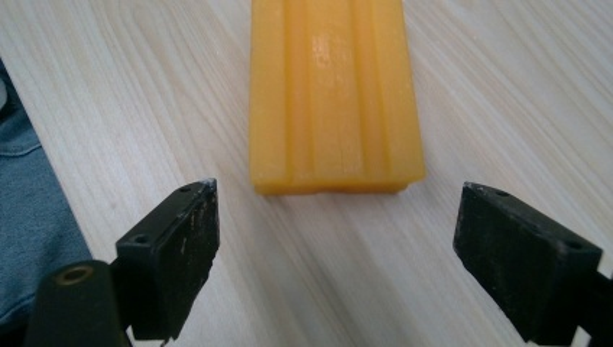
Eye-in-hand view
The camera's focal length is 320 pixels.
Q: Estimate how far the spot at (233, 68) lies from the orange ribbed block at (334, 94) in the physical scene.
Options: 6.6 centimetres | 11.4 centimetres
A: 6.6 centimetres
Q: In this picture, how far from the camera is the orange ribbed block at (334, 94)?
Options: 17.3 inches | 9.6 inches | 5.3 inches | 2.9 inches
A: 5.3 inches
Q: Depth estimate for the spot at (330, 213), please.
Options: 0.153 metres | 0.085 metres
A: 0.153 metres
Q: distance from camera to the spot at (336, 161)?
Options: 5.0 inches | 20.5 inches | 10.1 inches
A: 5.0 inches
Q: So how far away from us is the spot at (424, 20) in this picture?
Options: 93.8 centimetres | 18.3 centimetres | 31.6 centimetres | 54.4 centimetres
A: 18.3 centimetres
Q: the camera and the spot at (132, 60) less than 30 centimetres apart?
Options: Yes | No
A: Yes
